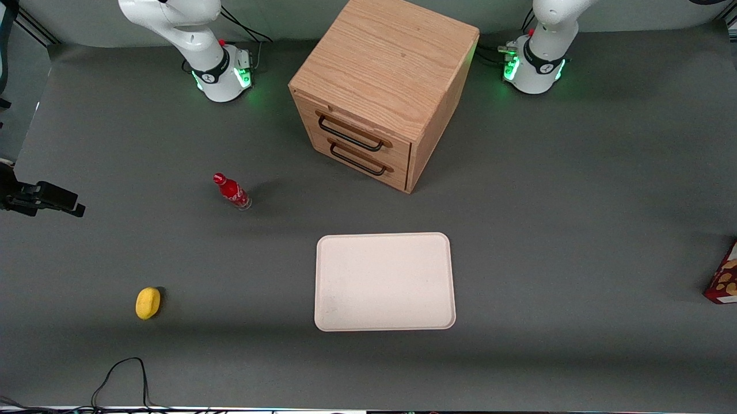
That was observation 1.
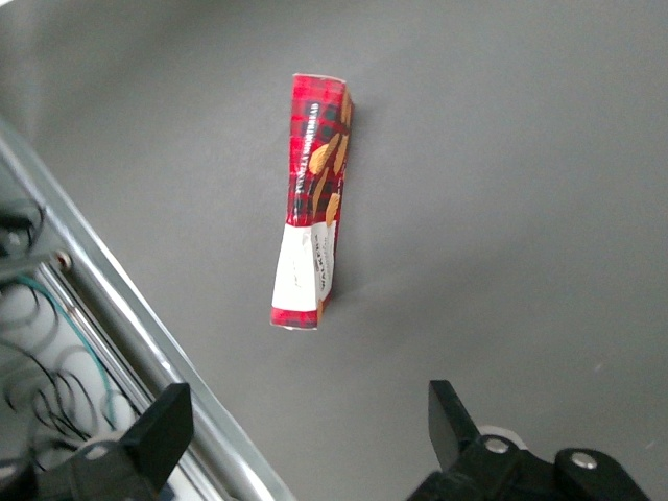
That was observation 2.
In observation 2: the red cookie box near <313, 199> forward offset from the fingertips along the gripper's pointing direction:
19.9 centimetres.
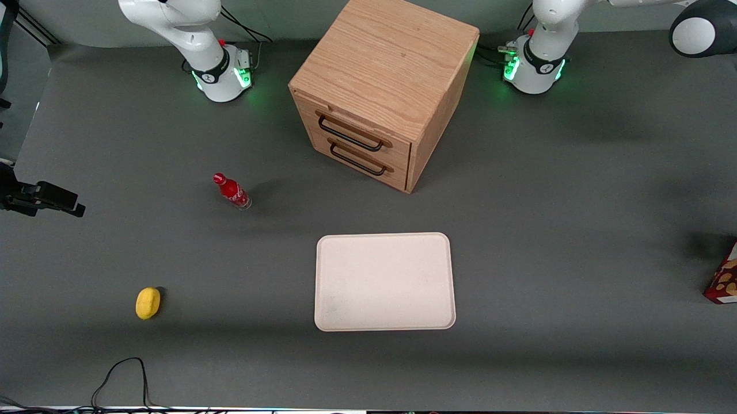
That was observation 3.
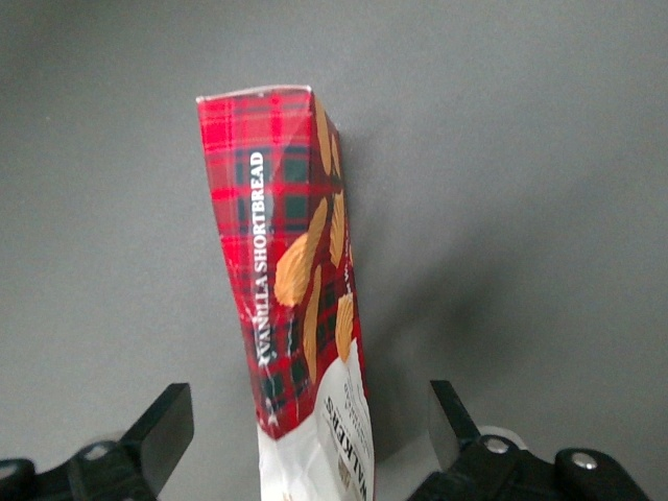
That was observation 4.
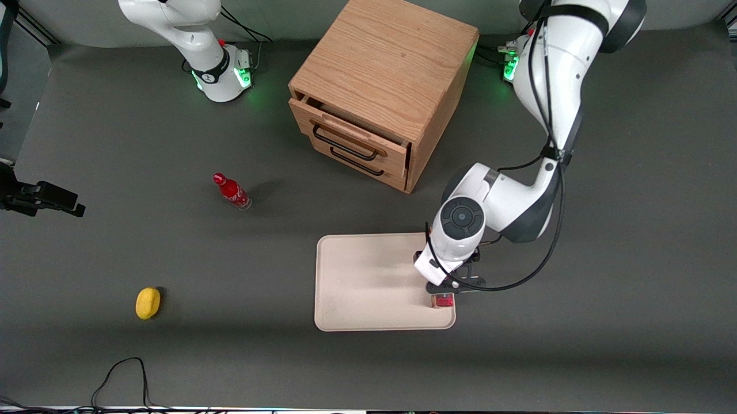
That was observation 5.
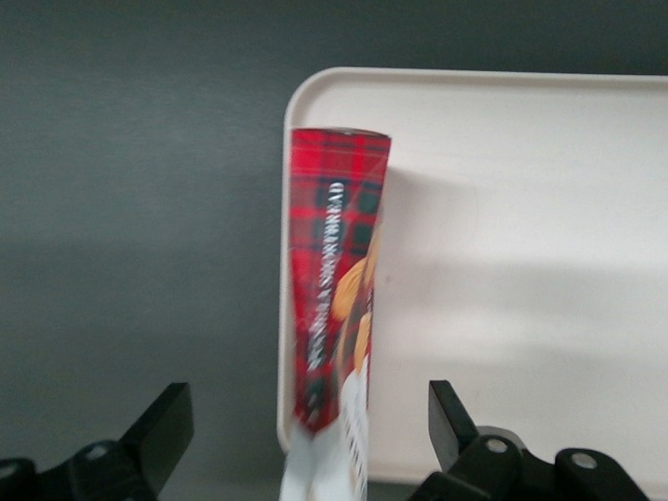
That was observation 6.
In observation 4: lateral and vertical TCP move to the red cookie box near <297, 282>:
Left: 0.2 centimetres, then up: 4.5 centimetres.
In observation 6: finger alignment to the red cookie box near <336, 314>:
Right: 1.2 centimetres, then up: 2.9 centimetres.
